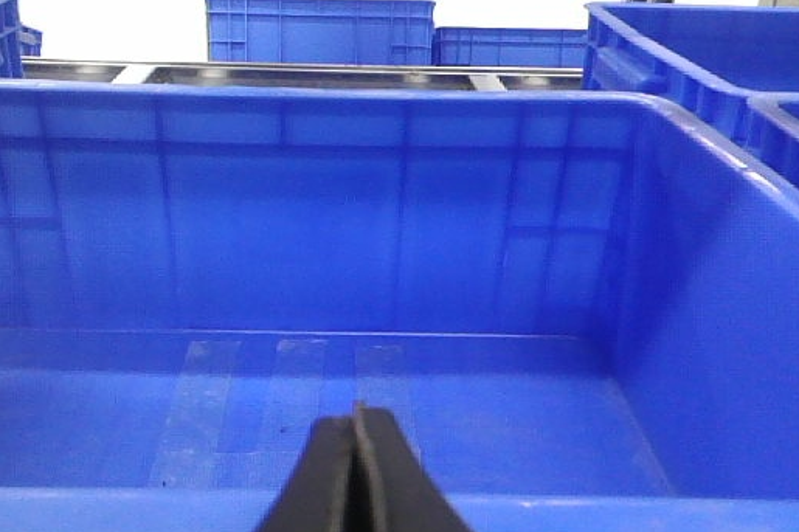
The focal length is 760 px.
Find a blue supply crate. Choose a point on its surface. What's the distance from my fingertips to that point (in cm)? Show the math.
Where the fingertips would meet: pixel (355, 469), depth ≈ 11.7 cm
Blue supply crate: pixel (249, 30), depth ≈ 123.0 cm
Forward = object depth - fingertip depth = 123.0 - 11.7 = 111.3 cm
Right of the fingertips ≈ -16.5 cm
Down from the fingertips ≈ -40.8 cm
Distance = √(forward² + right² + down²) = √(111.3² + (-16.5)² + (-40.8)²) = 119.7 cm
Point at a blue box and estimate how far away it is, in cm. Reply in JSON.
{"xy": [694, 45], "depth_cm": 68.8}
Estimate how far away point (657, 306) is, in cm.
39.3
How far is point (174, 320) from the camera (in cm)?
47.3
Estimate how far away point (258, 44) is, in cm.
123.7
